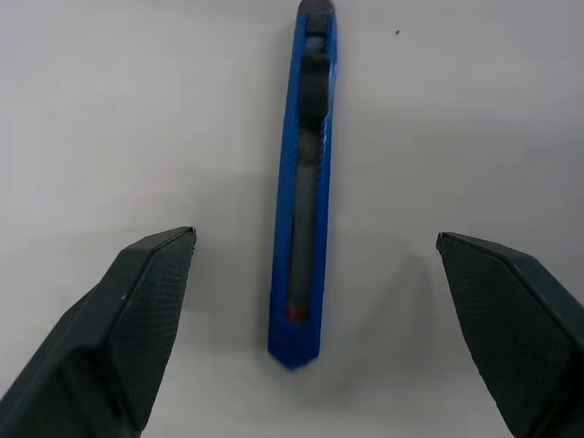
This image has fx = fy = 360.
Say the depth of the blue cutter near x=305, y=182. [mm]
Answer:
109 millimetres
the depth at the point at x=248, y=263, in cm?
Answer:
11.1 centimetres
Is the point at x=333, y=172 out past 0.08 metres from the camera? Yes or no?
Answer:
yes
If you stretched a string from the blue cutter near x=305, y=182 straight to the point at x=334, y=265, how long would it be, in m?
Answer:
0.027 metres
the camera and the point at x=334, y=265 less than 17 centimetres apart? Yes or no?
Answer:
yes
